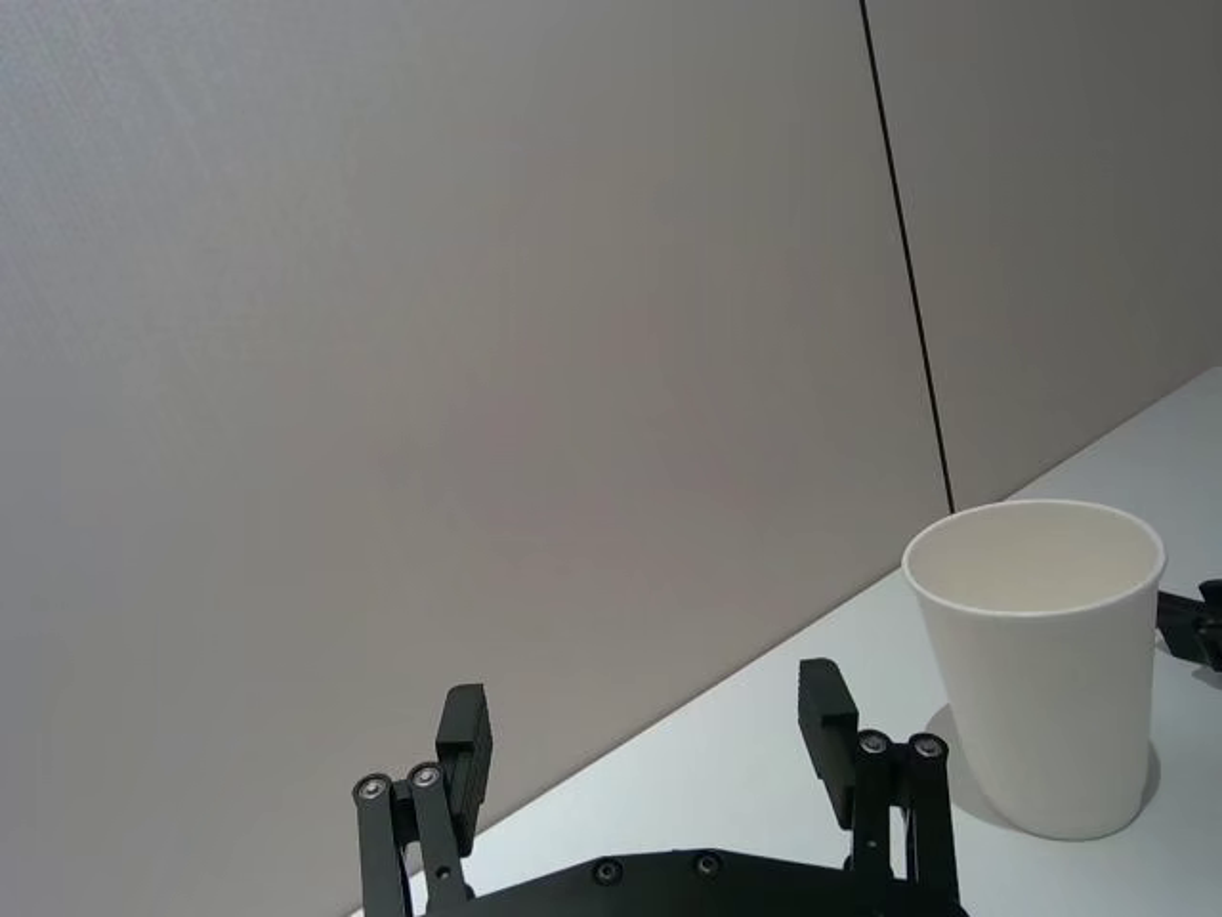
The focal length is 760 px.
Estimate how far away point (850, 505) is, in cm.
47.4
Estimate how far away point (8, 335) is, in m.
0.265
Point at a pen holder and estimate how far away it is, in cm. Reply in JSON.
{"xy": [1043, 660], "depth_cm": 24.2}
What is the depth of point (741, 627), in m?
0.443
